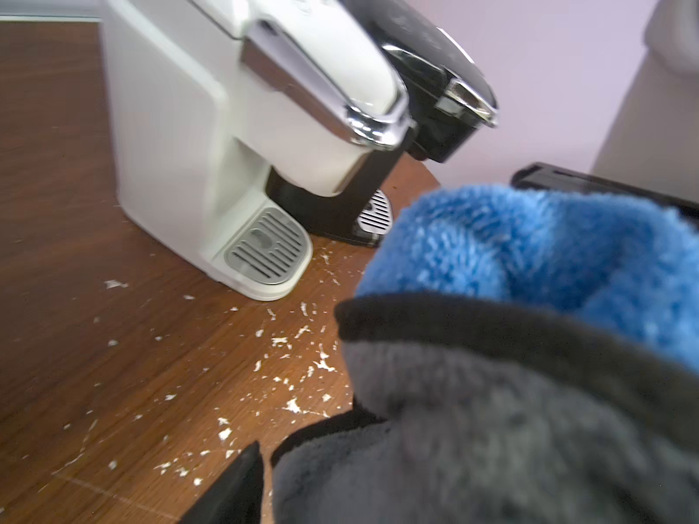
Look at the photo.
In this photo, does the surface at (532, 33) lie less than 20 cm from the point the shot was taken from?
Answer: no
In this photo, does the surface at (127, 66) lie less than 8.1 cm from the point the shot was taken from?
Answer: no
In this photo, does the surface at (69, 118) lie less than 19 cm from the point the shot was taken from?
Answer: no
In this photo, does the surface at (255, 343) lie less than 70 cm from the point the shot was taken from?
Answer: yes
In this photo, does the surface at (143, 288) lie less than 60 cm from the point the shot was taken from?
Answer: yes
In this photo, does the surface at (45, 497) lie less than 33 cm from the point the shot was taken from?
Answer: yes
